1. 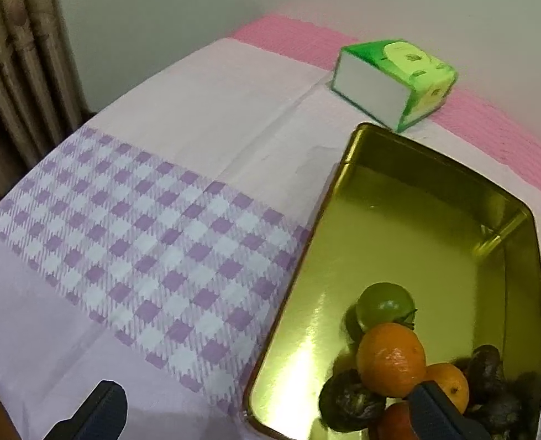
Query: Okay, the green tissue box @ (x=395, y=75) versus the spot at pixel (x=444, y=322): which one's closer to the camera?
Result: spot at pixel (x=444, y=322)
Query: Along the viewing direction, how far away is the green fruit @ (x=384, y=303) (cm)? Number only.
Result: 18.8
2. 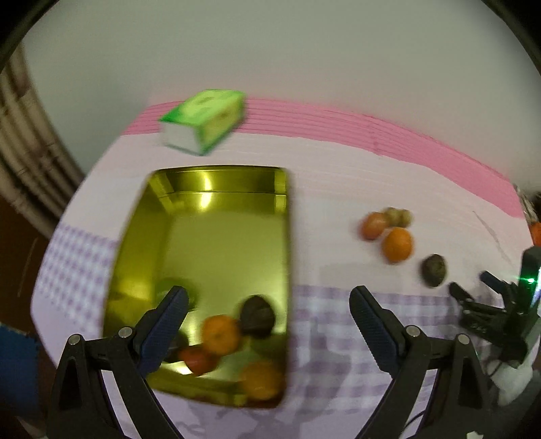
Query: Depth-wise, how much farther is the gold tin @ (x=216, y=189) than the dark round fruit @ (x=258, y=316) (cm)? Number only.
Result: 9.5
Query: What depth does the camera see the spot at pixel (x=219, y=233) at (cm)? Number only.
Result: 24.1
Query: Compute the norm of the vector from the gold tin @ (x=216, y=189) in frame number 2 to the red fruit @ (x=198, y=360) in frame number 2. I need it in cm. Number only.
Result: 20.4
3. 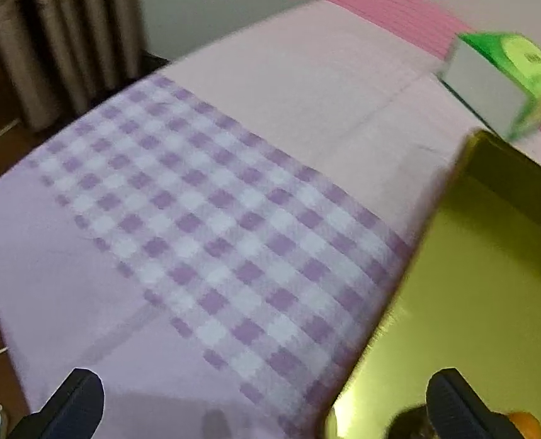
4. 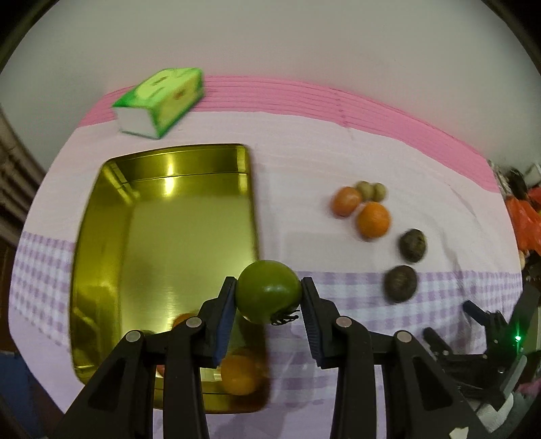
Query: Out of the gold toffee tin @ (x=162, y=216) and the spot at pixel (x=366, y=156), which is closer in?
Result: gold toffee tin @ (x=162, y=216)
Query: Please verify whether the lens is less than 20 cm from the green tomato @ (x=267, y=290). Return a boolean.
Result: True
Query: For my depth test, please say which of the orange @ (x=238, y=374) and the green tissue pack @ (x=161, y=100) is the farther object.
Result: green tissue pack
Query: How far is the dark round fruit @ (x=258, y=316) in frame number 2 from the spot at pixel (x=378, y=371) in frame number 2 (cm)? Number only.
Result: 14.5
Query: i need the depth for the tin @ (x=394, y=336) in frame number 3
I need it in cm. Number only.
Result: 20.5
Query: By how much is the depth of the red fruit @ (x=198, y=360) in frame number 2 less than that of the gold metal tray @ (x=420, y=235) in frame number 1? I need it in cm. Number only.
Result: 11.6
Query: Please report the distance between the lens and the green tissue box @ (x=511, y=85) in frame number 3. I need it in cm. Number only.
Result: 28.5
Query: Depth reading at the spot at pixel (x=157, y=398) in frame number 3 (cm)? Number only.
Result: 17.7
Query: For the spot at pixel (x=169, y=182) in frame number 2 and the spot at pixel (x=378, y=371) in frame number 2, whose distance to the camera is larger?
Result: spot at pixel (x=169, y=182) in frame number 2
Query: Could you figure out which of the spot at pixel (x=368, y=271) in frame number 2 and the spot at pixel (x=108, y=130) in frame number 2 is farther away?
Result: spot at pixel (x=108, y=130) in frame number 2
